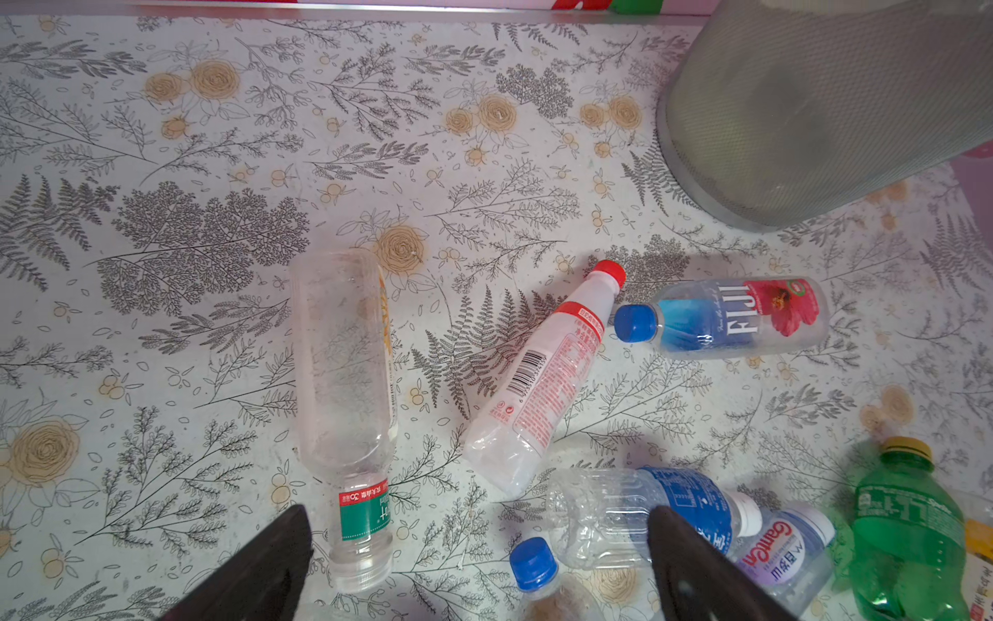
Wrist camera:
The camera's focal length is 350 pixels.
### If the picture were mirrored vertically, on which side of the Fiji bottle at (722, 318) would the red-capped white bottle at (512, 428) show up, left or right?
left

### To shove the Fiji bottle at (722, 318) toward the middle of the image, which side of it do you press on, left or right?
right

